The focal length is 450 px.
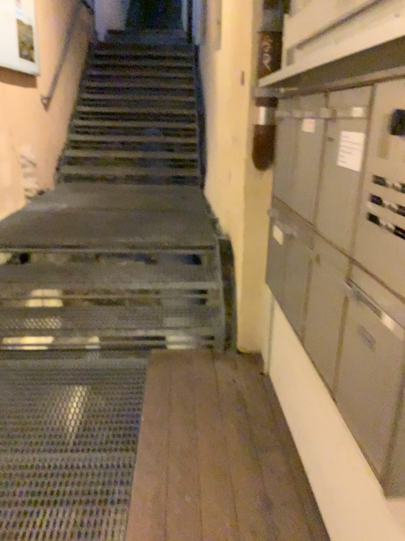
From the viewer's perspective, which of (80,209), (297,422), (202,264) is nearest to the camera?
(297,422)

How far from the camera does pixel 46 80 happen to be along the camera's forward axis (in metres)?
4.57

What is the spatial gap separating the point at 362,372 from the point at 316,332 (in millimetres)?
348

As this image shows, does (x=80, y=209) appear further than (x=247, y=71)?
Yes

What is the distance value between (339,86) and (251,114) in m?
1.00

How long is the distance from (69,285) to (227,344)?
3.38 ft

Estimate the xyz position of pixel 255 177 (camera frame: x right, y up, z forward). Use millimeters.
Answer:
(262, 425, 2209)

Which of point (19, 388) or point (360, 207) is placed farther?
point (19, 388)

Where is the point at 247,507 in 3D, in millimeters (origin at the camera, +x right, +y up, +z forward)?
(157, -842, 1570)

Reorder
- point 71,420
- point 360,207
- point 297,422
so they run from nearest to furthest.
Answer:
1. point 360,207
2. point 297,422
3. point 71,420

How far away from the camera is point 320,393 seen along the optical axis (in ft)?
4.89

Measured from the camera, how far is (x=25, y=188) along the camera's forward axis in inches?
162

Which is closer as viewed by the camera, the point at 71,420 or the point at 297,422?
the point at 297,422

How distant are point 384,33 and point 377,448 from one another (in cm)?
83

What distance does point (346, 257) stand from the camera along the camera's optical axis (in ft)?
3.65

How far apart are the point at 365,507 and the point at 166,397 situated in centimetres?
116

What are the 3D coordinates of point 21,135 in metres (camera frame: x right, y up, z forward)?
(-1.61, 1.15, 4.02)

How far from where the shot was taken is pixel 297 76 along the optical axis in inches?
58.6

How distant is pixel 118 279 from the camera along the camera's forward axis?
2830mm

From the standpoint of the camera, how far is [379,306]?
928 mm

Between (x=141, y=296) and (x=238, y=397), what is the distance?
886 millimetres

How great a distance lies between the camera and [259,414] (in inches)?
81.5

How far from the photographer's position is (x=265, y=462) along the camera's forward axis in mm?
1771
